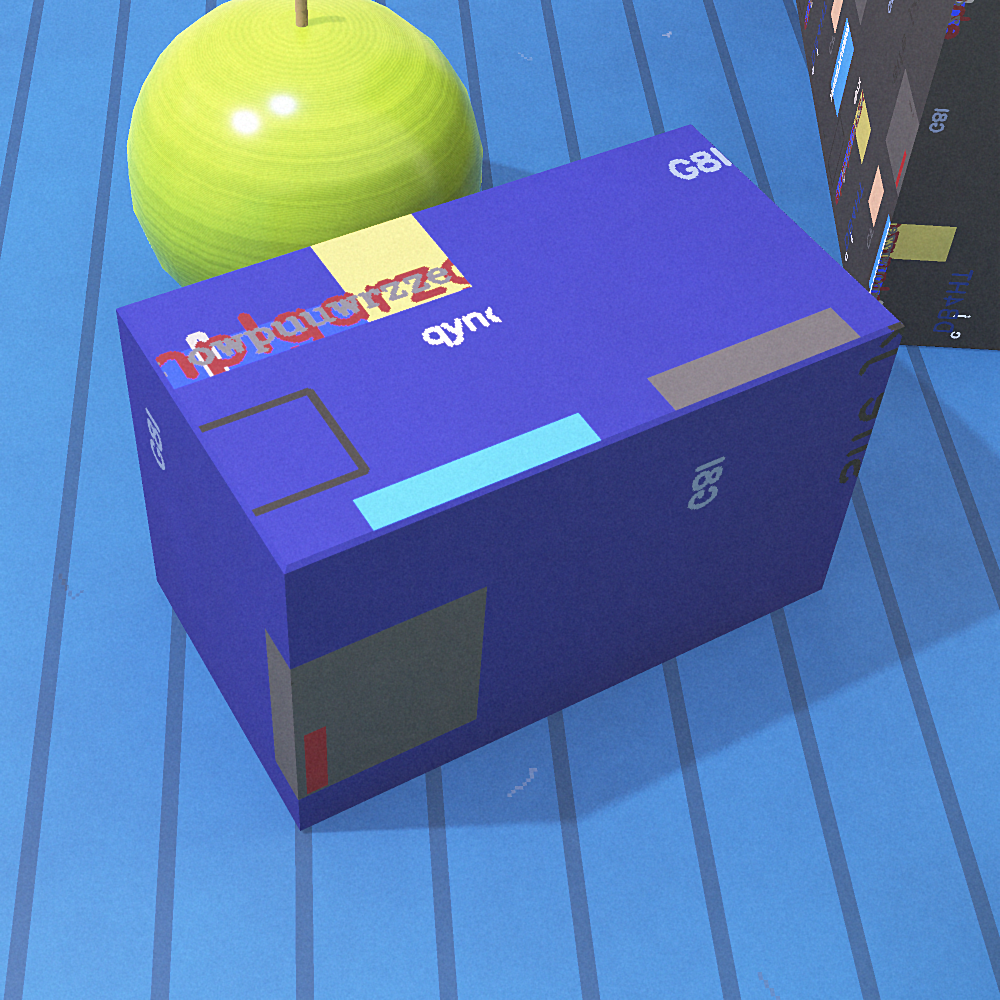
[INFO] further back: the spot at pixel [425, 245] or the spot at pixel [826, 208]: spot at pixel [826, 208]
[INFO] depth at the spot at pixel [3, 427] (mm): 356
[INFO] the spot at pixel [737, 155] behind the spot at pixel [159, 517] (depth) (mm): 129
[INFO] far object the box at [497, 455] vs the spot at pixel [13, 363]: spot at pixel [13, 363]
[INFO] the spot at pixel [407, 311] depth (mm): 279
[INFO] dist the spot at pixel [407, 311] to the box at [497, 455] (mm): 35
